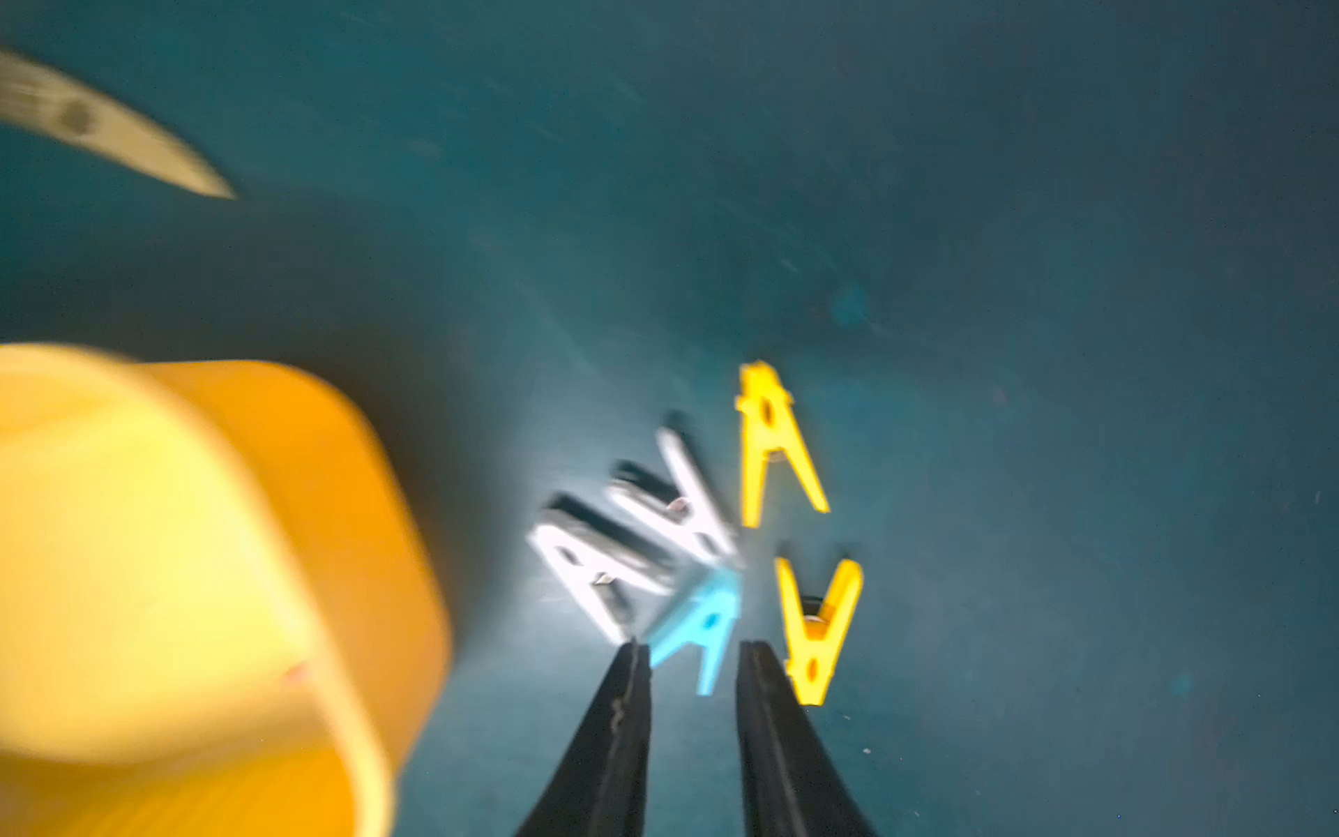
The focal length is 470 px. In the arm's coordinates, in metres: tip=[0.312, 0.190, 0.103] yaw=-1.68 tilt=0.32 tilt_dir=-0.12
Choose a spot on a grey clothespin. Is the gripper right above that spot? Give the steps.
Grey clothespin: at (690, 524)
Where the gripper would land: (688, 522)
Error right in the image ≈ 0.001 m
Error up in the image ≈ 0.000 m
Image right, in the arm's axes = (cos(yaw), sin(yaw)) = (cos(-1.68), sin(-1.68)) = (-0.109, -0.994)
Image up, in the arm's axes = (-sin(yaw), cos(yaw)) = (0.994, -0.109)
Move = error right × image right + error up × image up = 0.001 × (-0.109, -0.994) + 0.000 × (0.994, -0.109) = (0.000, -0.001) m
Target = tip + move = (0.312, 0.190) + (0.000, -0.001) = (0.312, 0.189) m
Length of the move = √(0.000² + (-0.001)²) = 0.001 m
Lined up (within 0.02 m)? 0.001 < 0.02, so yes
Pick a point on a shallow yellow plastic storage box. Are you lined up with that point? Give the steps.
Shallow yellow plastic storage box: at (225, 640)
Where the gripper would land: (688, 522)
Error right in the image ≈ -0.189 m
Error up in the image ≈ -0.051 m
Image right, in the arm's axes = (cos(yaw), sin(yaw)) = (cos(-1.68), sin(-1.68)) = (-0.109, -0.994)
Image up, in the arm's axes = (-sin(yaw), cos(yaw)) = (0.994, -0.109)
Move = error right × image right + error up × image up = -0.189 × (-0.109, -0.994) + (-0.051) × (0.994, -0.109) = (-0.030, 0.193) m
Target = tip + move = (0.312, 0.190) + (-0.030, 0.193) = (0.282, 0.383) m
Length of the move = √((-0.030)² + 0.193²) = 0.195 m
Lined up (within 0.02 m)? 0.195 ≥ 0.02, so no
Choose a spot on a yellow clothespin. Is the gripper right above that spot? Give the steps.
Yellow clothespin: at (764, 402)
Where the gripper would land: (688, 522)
Error right in the image ≈ 0.027 m
Error up in the image ≈ 0.043 m
Image right, in the arm's axes = (cos(yaw), sin(yaw)) = (cos(-1.68), sin(-1.68)) = (-0.109, -0.994)
Image up, in the arm's axes = (-sin(yaw), cos(yaw)) = (0.994, -0.109)
Move = error right × image right + error up × image up = 0.027 × (-0.109, -0.994) + 0.043 × (0.994, -0.109) = (0.040, -0.032) m
Target = tip + move = (0.312, 0.190) + (0.040, -0.032) = (0.352, 0.158) m
Length of the move = √(0.040² + (-0.032)²) = 0.051 m
Lined up (within 0.02 m)? 0.051 ≥ 0.02, so no
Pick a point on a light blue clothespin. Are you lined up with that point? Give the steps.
Light blue clothespin: at (699, 620)
Where the gripper would land: (688, 522)
Error right in the image ≈ 0.005 m
Error up in the image ≈ -0.041 m
Image right, in the arm's axes = (cos(yaw), sin(yaw)) = (cos(-1.68), sin(-1.68)) = (-0.109, -0.994)
Image up, in the arm's axes = (-sin(yaw), cos(yaw)) = (0.994, -0.109)
Move = error right × image right + error up × image up = 0.005 × (-0.109, -0.994) + (-0.041) × (0.994, -0.109) = (-0.041, -0.001) m
Target = tip + move = (0.312, 0.190) + (-0.041, -0.001) = (0.271, 0.189) m
Length of the move = √((-0.041)² + (-0.001)²) = 0.041 m
Lined up (within 0.02 m)? 0.041 ≥ 0.02, so no
